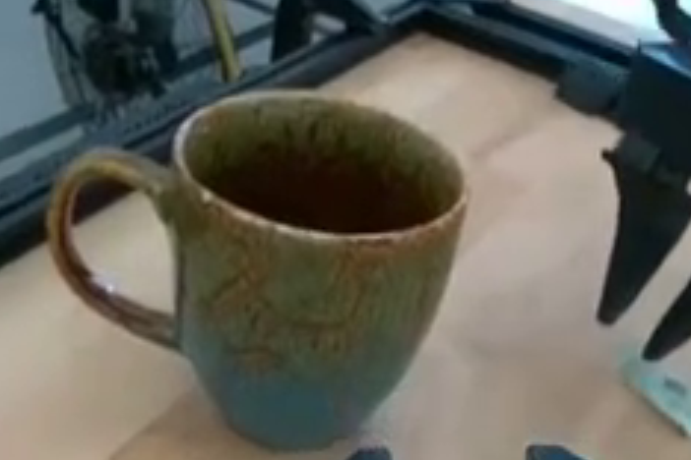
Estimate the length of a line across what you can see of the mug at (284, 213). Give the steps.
Physical span ≈ 12.0 cm
Edges: (172, 346), (373, 111)
Apparent span = √((373 - 172)² + (346 - 111)²) = 309 px
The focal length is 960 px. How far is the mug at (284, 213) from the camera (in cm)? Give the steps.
Depth = focal length × physical span / apparent span = 960 × 12.0 / 309 = 37.3 cm
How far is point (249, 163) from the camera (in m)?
0.371
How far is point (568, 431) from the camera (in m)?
0.416
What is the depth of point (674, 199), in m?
0.425
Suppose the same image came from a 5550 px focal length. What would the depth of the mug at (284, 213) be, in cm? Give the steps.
Depth = focal length × physical span / apparent span = 5550 × 12.0 / 309 = 215.5 cm
